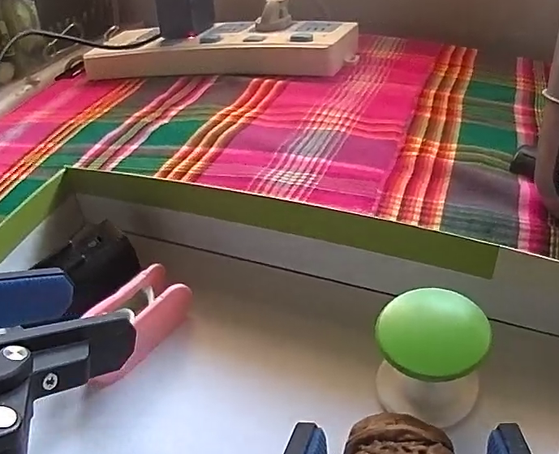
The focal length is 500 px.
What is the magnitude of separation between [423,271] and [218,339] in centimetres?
7.8

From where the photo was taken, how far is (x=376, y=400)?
0.150 meters

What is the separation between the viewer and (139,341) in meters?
0.172

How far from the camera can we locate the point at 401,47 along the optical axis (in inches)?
16.62

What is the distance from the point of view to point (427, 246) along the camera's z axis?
6.40 inches

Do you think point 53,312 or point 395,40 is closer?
point 53,312

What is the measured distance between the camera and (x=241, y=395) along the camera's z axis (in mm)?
159

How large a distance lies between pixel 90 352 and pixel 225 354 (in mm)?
52

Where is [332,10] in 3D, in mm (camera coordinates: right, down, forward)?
(46, -241, 518)

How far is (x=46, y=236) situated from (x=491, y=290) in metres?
0.201

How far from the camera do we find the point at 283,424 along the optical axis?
14.8 centimetres

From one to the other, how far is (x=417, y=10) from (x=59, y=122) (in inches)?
14.03

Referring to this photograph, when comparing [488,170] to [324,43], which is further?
[324,43]

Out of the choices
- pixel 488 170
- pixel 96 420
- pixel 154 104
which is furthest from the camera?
pixel 154 104

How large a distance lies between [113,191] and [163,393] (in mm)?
102

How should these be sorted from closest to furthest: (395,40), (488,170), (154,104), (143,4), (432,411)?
(432,411), (488,170), (154,104), (395,40), (143,4)

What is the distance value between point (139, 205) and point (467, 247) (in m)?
0.142

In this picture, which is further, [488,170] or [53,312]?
[488,170]

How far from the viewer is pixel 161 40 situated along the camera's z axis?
43.2 cm

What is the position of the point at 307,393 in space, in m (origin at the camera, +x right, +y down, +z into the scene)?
(0.008, 0.054, 0.156)

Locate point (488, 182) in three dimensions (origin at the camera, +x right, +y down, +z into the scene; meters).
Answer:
(0.106, -0.025, 0.240)

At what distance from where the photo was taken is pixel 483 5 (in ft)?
1.430

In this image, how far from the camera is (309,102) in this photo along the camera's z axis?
1.094 feet
